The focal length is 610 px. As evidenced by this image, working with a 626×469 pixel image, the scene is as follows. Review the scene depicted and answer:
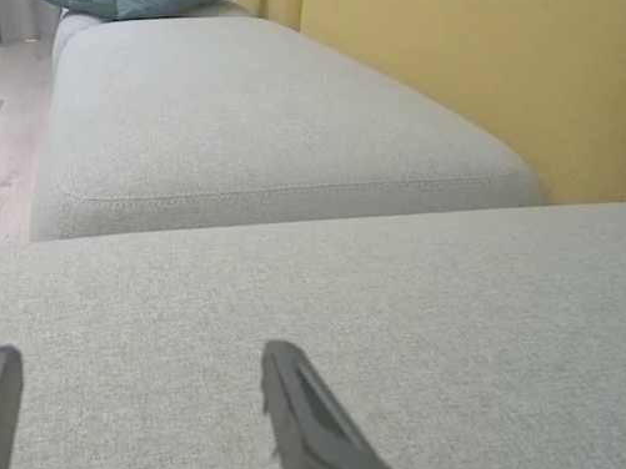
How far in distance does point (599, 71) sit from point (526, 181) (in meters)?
0.13

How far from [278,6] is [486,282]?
152.8 cm

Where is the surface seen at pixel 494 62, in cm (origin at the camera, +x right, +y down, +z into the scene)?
(22.4, -21.9, 91.0)

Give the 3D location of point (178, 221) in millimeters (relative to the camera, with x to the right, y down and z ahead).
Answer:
(-135, -15, 619)

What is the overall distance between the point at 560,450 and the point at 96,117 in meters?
0.67

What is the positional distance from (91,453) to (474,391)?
6.99 inches

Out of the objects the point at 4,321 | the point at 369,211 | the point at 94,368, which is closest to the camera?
the point at 94,368

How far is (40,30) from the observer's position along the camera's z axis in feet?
11.19

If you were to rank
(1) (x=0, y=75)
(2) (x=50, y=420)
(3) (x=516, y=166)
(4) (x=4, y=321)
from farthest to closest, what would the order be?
(1) (x=0, y=75), (3) (x=516, y=166), (4) (x=4, y=321), (2) (x=50, y=420)

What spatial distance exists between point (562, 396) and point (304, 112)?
1.751 feet

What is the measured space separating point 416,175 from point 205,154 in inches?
8.78

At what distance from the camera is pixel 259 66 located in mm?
1003

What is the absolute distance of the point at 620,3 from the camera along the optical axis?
0.73 meters

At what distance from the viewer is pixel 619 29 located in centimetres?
73.0

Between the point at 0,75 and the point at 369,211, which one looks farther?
the point at 0,75

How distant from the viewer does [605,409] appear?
0.30 metres

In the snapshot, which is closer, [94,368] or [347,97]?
[94,368]

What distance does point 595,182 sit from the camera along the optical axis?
769 mm

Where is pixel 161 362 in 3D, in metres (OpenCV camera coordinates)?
(-0.074, 0.064, 0.297)

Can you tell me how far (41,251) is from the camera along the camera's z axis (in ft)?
1.37

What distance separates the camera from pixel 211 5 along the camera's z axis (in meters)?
1.87

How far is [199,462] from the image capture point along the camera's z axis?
0.794 feet

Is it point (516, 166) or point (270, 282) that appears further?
point (516, 166)
